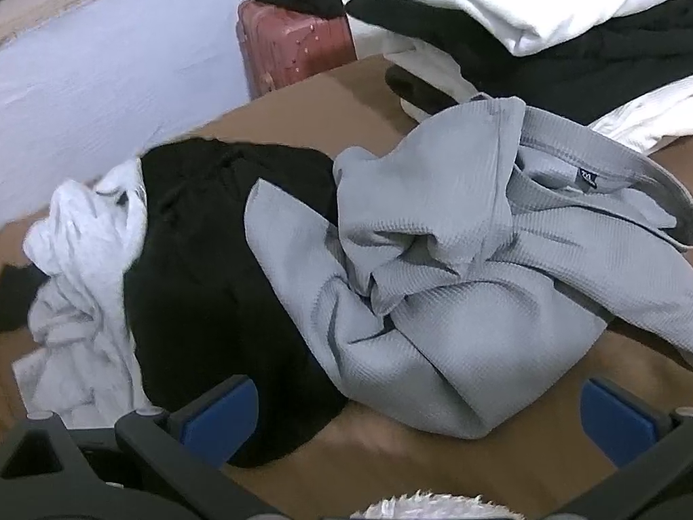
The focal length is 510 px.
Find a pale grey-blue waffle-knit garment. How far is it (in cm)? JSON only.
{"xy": [465, 279], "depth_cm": 32.6}
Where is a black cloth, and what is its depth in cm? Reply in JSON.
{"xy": [205, 313], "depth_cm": 35.8}
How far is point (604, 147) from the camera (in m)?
0.328
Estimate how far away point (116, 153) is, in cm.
86.7
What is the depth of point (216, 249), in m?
0.387
